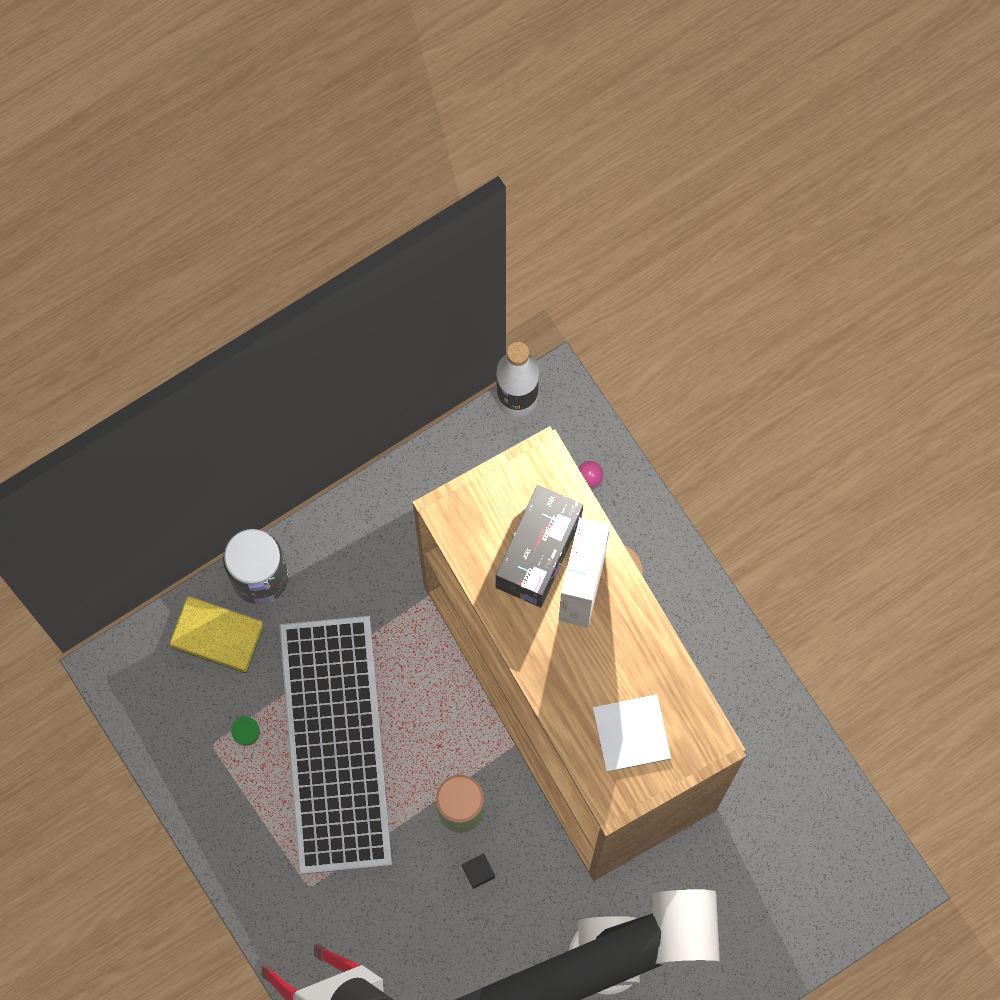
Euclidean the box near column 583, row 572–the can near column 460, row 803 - 0.62 m
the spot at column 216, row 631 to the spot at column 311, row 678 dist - 0.15 m
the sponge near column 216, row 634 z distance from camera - 4.08 m
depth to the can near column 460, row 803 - 3.93 m
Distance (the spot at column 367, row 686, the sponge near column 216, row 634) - 0.23 m
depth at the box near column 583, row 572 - 3.43 m
